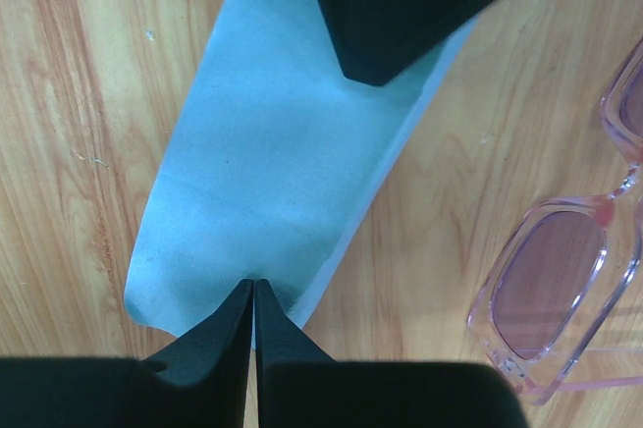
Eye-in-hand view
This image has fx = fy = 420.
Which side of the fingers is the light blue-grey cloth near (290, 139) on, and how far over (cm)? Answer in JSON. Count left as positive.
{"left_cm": -1.2}

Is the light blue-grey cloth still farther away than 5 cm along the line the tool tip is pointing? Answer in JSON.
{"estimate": false}

